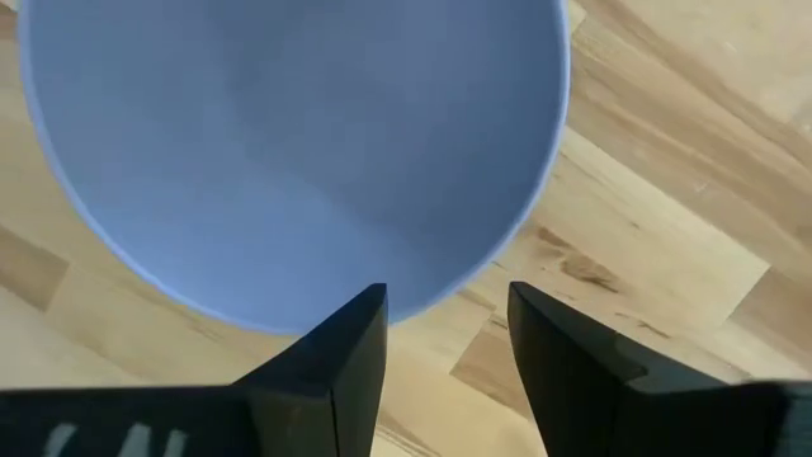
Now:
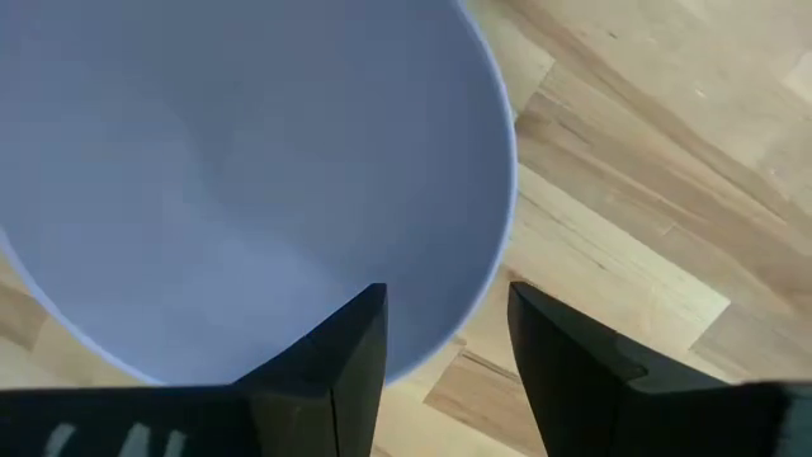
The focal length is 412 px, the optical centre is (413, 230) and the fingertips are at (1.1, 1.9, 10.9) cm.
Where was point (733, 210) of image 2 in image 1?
[770, 166]
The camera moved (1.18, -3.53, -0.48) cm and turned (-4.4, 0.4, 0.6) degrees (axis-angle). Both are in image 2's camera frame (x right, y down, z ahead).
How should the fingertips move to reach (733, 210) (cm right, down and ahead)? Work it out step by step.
Same point in image 1: (770, 166)
Lens distortion: small
With the camera's turn undone = (770, 166) rotated by (4.4, -0.4, -0.6) degrees = (770, 130)
Disparity in y = 130 - 210 = -80 px
Pixels from centre = 130 - 230 = -100 px
Depth = (focal length * move down - pixels from centre * move ahead) / disparity = (412 * (-3.53) - (-100) * (-0.48)) / (-80) = (-1454.36 - 48) / (-80) = -1502.36 / (-80) = 18.8 cm
Right of the camera ≈ 14.8 cm
Down from the camera ≈ -1.0 cm
From the fingertips = (right, down, depth) - fingertips = (14.8, -1.0, 18.8) - (1.1, 1.9, 10.9) = (13.7, -2.9, 7.9) cm
Between the fingers? no
